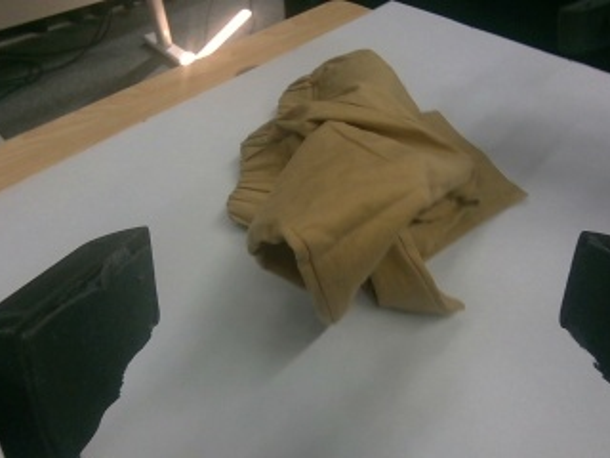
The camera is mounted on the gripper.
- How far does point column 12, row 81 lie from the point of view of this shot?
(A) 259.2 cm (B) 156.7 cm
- (B) 156.7 cm
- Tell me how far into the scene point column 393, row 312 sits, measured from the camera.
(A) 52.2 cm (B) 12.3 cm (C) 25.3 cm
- (C) 25.3 cm
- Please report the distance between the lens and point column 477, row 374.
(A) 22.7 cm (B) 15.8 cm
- (A) 22.7 cm
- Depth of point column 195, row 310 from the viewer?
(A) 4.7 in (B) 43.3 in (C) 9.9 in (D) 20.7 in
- (C) 9.9 in
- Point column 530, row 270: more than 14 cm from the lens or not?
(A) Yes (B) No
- (A) Yes
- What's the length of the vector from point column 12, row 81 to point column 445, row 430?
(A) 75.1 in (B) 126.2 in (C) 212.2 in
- (A) 75.1 in
